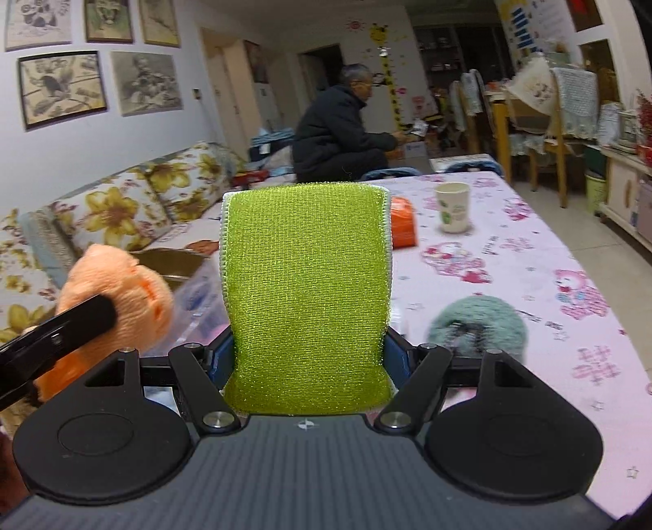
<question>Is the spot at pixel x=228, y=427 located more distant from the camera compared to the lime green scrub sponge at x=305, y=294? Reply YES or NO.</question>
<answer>NO</answer>
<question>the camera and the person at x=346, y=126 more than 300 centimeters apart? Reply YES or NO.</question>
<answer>NO</answer>
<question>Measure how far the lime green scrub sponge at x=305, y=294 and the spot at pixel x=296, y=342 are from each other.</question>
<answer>Approximately 1.9 centimeters.</answer>
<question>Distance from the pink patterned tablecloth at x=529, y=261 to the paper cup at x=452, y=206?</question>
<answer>Roughly 16.4 centimeters.</answer>
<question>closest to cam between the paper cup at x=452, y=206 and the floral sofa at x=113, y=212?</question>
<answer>The paper cup is closer to the camera.</answer>
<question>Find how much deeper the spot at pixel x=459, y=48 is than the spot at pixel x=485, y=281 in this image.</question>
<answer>Depth difference is 277.4 centimeters.</answer>
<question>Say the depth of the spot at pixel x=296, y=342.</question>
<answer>The spot at pixel x=296, y=342 sits about 11.6 centimeters away.</answer>
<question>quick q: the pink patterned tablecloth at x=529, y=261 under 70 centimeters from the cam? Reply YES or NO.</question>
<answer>YES</answer>
